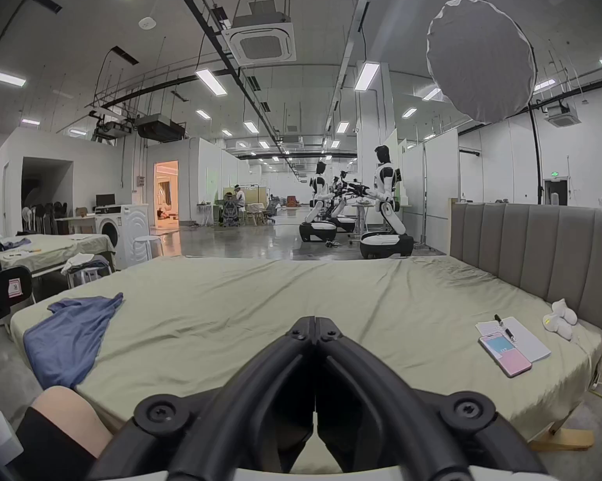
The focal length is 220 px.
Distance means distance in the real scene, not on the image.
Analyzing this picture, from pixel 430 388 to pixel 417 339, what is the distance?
0.583 ft

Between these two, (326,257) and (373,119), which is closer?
(326,257)

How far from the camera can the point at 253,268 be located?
116.5cm

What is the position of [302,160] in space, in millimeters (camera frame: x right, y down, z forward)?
(36, -3177, 8442)

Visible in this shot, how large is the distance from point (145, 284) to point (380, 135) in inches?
267.56

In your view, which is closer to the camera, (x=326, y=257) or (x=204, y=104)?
(x=326, y=257)

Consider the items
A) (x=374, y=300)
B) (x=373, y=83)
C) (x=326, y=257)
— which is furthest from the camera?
(x=373, y=83)

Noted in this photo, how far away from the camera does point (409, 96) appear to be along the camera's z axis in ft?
20.584

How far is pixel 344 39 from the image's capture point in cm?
420.4

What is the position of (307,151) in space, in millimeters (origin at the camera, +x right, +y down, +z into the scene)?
(246, -3714, 8779)

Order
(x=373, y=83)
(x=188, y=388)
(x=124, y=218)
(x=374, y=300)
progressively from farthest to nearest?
(x=373, y=83) → (x=124, y=218) → (x=374, y=300) → (x=188, y=388)

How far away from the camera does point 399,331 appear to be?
54.0 cm

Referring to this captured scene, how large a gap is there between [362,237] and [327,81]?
6.185m

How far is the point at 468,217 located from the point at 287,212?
292.13 inches

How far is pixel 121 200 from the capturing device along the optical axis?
6.182 m

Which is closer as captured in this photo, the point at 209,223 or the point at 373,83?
the point at 373,83

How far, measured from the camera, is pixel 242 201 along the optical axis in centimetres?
745.6

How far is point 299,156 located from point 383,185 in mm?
6365

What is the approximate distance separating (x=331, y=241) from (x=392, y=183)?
6.108 feet

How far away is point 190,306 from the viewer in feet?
2.291

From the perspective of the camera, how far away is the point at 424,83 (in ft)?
19.056

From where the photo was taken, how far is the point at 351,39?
329.0 centimetres

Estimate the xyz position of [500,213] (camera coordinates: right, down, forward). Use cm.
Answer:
(92.6, -10.9, 75.3)
